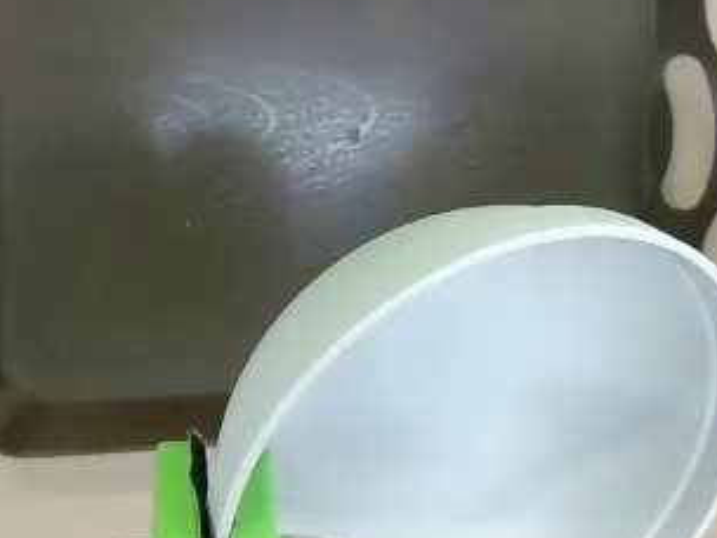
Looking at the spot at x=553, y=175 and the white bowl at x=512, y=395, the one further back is the spot at x=553, y=175.
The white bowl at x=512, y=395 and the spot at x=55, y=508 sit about 12.4 inches from each other.
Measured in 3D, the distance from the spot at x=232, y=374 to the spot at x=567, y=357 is 10.6 inches.
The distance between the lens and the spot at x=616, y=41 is 17.5 inches.
